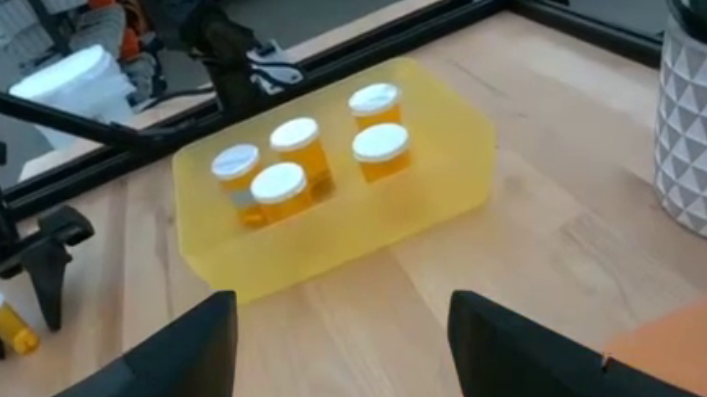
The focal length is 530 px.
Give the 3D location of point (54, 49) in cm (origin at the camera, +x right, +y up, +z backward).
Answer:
(-146.1, 73.0, -245.0)

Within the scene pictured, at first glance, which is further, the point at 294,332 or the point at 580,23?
the point at 580,23

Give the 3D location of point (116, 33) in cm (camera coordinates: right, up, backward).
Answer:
(-127.0, 88.5, -273.1)

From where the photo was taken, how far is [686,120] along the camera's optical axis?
331mm

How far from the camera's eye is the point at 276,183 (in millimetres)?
418

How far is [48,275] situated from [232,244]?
8.17 inches

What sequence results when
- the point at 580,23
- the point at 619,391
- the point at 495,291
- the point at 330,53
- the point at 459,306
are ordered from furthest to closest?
the point at 330,53, the point at 580,23, the point at 495,291, the point at 459,306, the point at 619,391

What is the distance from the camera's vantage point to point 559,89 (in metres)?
0.544

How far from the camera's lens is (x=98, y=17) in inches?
106.59

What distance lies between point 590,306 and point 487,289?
63 mm

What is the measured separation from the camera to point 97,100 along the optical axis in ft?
6.841

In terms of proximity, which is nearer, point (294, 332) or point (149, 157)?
point (294, 332)

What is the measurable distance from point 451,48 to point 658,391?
652mm

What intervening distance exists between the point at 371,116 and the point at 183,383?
42.6 cm

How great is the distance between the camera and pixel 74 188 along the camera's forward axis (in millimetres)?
642

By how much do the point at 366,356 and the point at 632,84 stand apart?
0.362 meters

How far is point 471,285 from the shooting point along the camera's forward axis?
0.381m

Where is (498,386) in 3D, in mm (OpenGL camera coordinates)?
(23, -31, -88)

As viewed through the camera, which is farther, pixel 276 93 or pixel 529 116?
pixel 276 93

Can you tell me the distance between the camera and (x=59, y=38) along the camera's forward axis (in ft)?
7.929

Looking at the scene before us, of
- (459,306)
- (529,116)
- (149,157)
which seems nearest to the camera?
(459,306)

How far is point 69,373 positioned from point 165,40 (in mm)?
382

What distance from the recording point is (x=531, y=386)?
0.078 m
